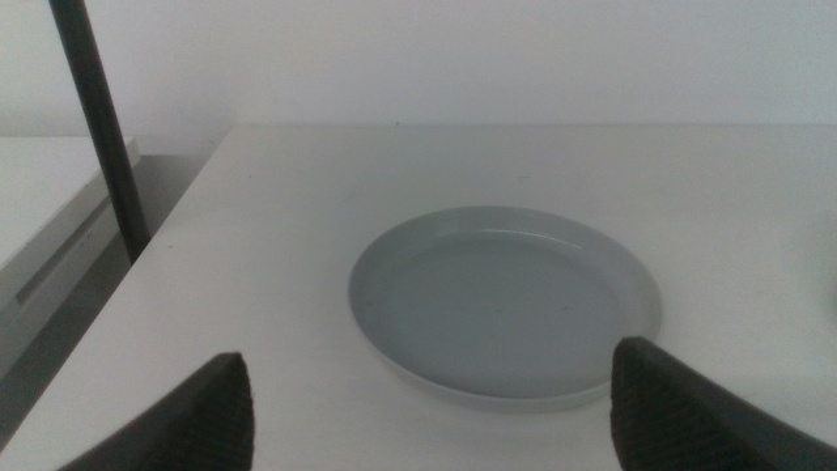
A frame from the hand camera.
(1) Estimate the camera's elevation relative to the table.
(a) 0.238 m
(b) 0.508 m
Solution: (a)
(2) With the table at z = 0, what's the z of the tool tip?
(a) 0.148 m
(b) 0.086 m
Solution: (a)
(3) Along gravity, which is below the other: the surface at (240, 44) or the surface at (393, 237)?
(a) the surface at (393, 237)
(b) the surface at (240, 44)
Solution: (a)
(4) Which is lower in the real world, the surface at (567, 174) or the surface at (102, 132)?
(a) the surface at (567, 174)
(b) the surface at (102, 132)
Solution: (a)
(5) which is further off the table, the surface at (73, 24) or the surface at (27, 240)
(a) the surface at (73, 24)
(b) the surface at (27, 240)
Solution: (a)
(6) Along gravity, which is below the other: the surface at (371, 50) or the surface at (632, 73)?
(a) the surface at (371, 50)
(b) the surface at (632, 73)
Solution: (b)
